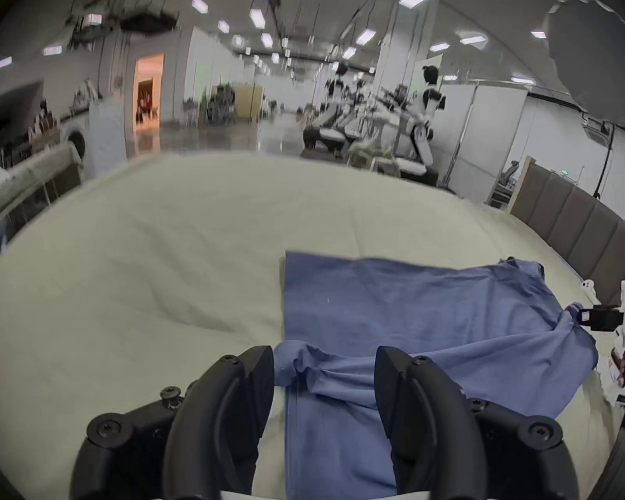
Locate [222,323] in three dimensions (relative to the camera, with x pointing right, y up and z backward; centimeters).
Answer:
(-9.5, -7.6, -21.2)

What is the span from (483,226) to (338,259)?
2.088 feet

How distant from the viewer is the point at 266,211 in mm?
427

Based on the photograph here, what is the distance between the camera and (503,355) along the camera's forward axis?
0.626 ft

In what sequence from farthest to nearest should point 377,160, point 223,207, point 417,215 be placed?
point 377,160 → point 417,215 → point 223,207

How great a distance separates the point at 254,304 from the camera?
9.48 inches

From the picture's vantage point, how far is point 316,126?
3404 millimetres

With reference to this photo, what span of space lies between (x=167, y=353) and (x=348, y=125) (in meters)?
5.670

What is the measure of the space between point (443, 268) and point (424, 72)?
264.5 centimetres

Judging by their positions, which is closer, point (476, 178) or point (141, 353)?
point (141, 353)

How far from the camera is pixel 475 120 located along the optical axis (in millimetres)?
2247

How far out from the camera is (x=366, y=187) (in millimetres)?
679

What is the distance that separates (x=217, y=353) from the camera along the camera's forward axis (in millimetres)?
184

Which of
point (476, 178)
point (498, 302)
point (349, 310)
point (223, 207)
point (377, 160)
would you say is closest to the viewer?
point (349, 310)

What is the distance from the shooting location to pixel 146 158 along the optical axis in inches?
28.53

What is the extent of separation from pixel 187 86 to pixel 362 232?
7.457 meters

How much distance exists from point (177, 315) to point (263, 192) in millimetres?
369

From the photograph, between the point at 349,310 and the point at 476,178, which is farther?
the point at 476,178

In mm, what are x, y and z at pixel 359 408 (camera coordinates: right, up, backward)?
(38, -133, -152)

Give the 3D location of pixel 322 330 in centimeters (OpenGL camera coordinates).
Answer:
(1.0, -8.3, -21.9)

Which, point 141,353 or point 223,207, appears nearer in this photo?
point 141,353

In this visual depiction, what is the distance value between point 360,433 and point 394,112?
2.887 m

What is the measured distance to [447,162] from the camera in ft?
9.873
